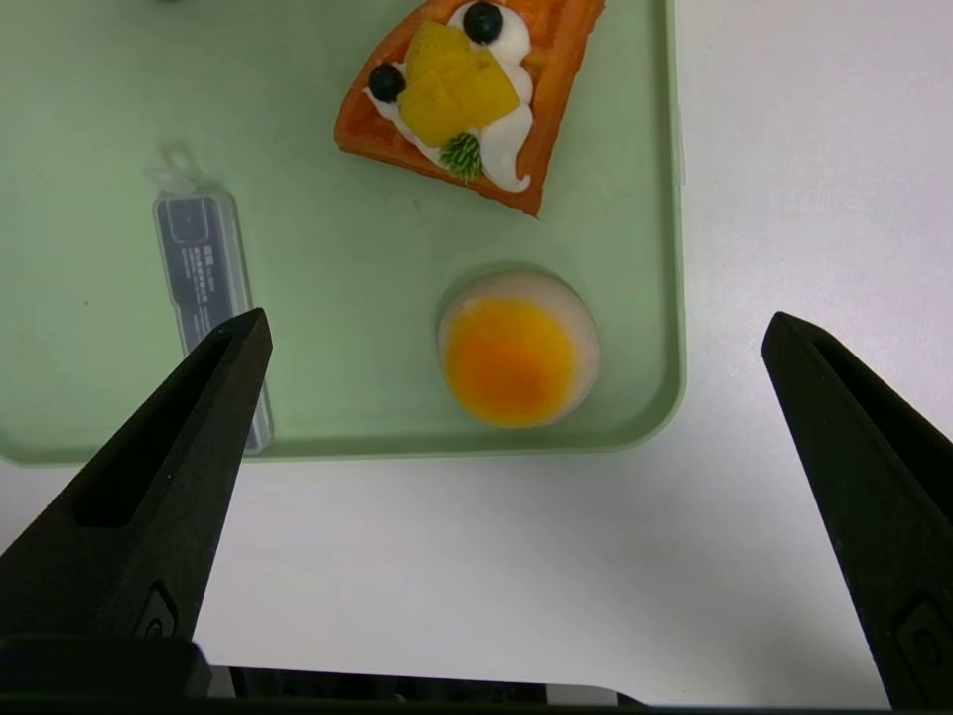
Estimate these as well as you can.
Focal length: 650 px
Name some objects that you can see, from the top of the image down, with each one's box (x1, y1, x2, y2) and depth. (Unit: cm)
1. waffle with fruit: [334, 0, 604, 216]; 21.7 cm
2. clear plastic case: [154, 192, 272, 454]; 29.1 cm
3. orange and white ball: [438, 271, 600, 428]; 25.8 cm

